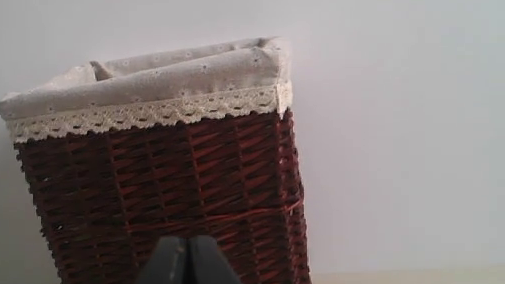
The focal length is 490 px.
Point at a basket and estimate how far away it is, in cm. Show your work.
Pixel: (150, 147)
Edges: (41, 222), (302, 194)
Span in the image = √((302 - 41)² + (222 - 194)²) = 262 px
Real span ≈ 28.5 cm
Depth = focal length × real span / span in the image = 490 × 28.5 / 262 = 53.3 cm
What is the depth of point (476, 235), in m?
0.69
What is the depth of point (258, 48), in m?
0.46
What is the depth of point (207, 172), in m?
0.50
